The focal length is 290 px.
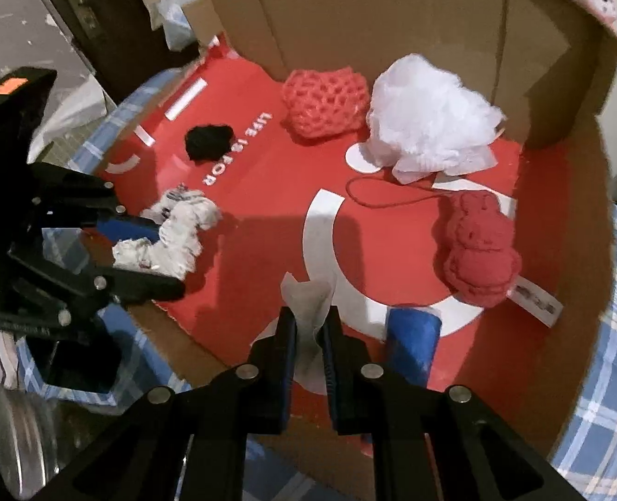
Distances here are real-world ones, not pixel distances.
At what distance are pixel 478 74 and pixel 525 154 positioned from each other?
0.254 ft

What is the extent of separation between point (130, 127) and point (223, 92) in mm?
106

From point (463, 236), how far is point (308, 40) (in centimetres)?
21.8

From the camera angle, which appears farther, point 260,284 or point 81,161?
point 81,161

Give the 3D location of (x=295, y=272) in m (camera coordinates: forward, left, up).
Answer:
(0.181, 0.009, -0.014)

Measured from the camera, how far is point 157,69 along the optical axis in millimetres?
851

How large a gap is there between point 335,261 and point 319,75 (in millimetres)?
133

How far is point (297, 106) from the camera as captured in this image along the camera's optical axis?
0.187m

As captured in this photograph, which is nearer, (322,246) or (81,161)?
(322,246)

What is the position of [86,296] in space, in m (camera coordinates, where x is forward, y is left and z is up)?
(0.106, 0.107, -0.023)

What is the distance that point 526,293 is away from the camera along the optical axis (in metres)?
0.116

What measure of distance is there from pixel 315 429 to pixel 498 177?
21.0 centimetres

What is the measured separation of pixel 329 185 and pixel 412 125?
7.6 cm

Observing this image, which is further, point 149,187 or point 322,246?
point 149,187

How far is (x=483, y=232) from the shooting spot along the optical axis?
0.134 m

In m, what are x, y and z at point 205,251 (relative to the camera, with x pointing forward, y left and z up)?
(0.205, 0.078, -0.001)

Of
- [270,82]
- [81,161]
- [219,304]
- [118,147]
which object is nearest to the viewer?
[219,304]

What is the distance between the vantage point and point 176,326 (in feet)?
0.554

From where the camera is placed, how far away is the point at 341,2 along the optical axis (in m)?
0.161

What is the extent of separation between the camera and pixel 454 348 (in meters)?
0.140

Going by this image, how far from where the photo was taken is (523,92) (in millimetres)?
141

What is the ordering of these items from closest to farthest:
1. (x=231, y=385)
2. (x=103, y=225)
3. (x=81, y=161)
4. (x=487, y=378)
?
(x=231, y=385)
(x=487, y=378)
(x=103, y=225)
(x=81, y=161)

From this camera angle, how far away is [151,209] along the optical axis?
221mm
